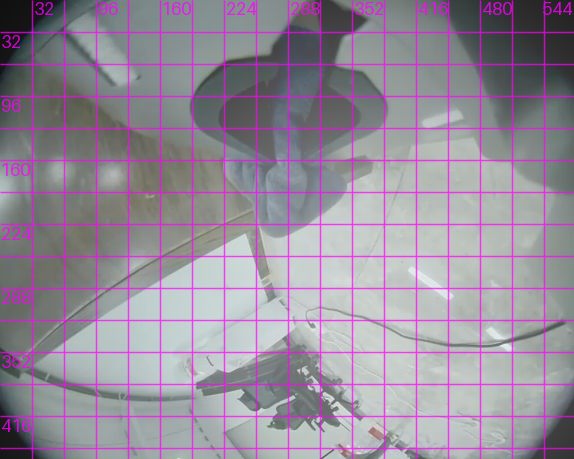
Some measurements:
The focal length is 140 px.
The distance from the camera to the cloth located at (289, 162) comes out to 9 centimetres.
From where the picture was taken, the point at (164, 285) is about 59 centimetres away.
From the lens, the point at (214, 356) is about 88 centimetres away.
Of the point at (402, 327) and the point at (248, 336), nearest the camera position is the point at (402, 327).
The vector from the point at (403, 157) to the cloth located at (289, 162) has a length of 22 centimetres.
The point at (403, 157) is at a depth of 19 centimetres.
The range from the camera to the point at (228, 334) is 105 centimetres.
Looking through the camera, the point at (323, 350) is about 98 centimetres away.
